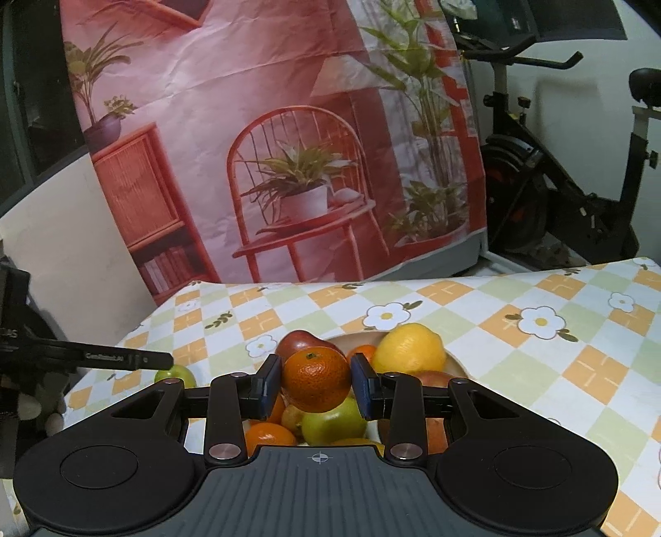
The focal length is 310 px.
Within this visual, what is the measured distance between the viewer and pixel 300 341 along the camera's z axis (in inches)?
9.85

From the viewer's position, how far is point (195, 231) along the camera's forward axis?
78.5 cm

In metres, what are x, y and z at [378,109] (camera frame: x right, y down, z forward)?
(0.189, -0.548, 0.814)

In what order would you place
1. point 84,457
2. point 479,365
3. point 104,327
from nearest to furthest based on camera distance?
point 84,457 < point 479,365 < point 104,327

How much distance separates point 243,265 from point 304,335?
657 mm

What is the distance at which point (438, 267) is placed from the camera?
111.3 centimetres

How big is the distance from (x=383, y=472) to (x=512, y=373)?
0.234 m

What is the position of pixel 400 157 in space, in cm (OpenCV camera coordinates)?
(26.8, -42.1, 89.8)

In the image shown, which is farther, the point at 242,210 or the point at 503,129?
the point at 503,129

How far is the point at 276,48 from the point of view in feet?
2.150

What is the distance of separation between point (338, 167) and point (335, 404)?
2.723 feet

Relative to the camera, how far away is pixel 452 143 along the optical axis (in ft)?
3.041

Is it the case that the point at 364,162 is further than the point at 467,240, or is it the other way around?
the point at 467,240

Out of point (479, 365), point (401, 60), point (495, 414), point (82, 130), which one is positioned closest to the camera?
point (495, 414)

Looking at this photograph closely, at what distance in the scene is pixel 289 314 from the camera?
0.419 meters

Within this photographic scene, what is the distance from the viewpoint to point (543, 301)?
0.281 metres

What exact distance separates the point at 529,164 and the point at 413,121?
451 millimetres

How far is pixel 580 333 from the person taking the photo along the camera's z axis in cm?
21.9

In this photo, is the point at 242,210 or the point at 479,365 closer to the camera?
the point at 479,365

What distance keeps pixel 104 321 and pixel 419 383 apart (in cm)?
133.6

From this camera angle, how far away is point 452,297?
1.140 ft

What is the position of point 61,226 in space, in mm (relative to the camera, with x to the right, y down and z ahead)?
(-988, -242, 873)

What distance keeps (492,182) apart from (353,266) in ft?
2.307
